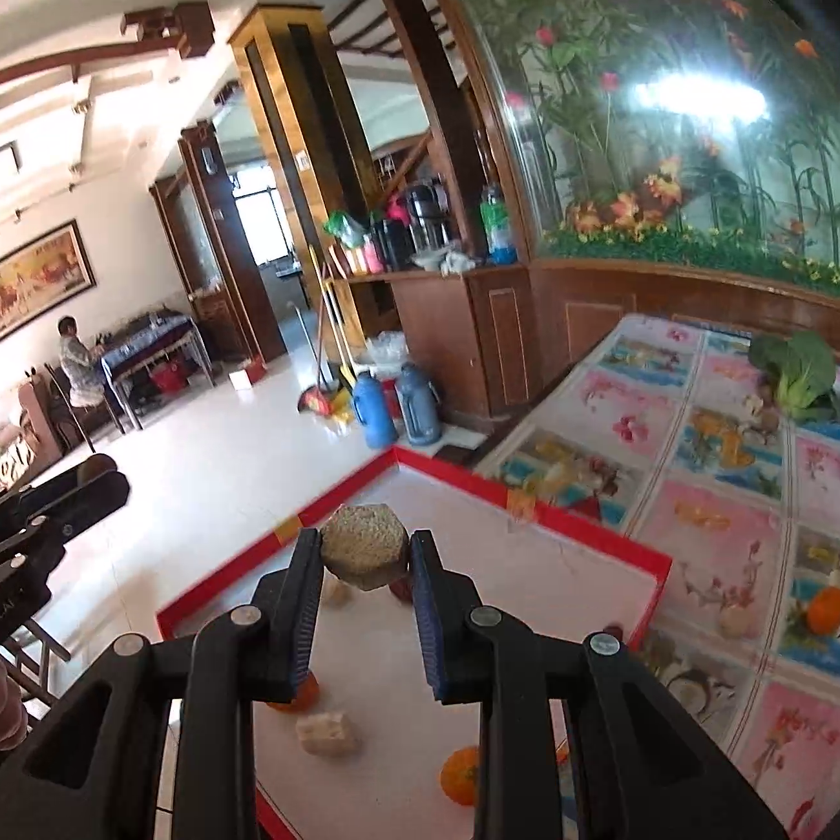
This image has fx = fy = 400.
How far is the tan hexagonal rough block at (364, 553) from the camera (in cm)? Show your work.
Physical span: about 2.6 cm
Edge pixels: (361, 504), (368, 591)
Span in the image = sqrt((368 - 361)^2 + (591 - 504)^2) = 87 px
Depth = focal length * physical span / span in the image = 400 * 2.6 / 87 = 12.0 cm
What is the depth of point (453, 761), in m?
0.13
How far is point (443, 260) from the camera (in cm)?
135.6
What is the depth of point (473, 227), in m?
1.30
